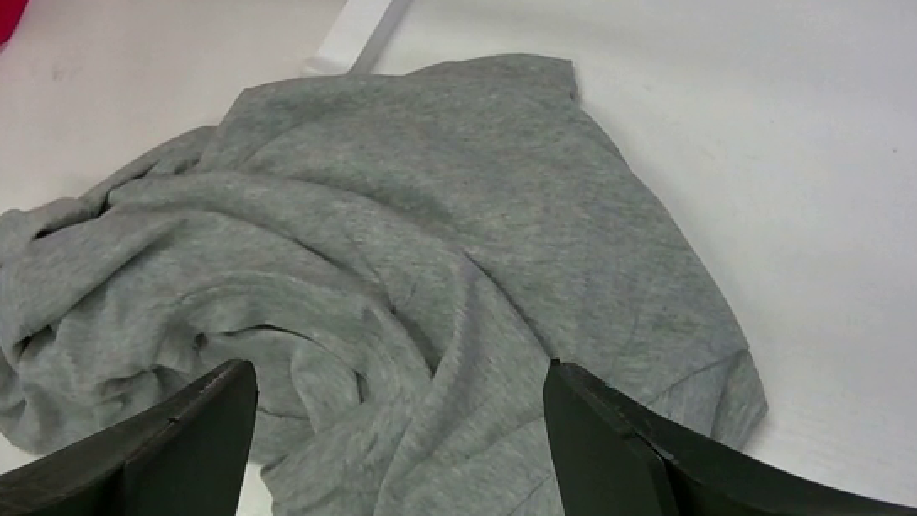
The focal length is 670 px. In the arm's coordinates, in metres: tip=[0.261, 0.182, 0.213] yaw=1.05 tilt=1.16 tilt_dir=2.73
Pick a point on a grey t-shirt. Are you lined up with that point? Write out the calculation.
Grey t-shirt: pixel (396, 241)
Spot straight below the gripper: (494, 432)
Offset right in the picture ≈ -0.043 m
Offset up in the picture ≈ 0.093 m
Picture right, in the arm's axes = (cos(yaw), sin(yaw)) = (cos(1.05), sin(1.05)) = (0.498, 0.867)
Picture up, in the arm's axes = (-sin(yaw), cos(yaw)) = (-0.867, 0.498)
Move = offset right · picture right + offset up · picture up = -0.043 · (0.498, 0.867) + 0.093 · (-0.867, 0.498) = (-0.102, 0.009) m
Target = tip + move = (0.261, 0.182) + (-0.102, 0.009) = (0.159, 0.191) m
Distance to move = √((-0.102)² + 0.009²) = 0.102 m
Lined up (within 0.02 m)? 0.102 ≥ 0.02, so no
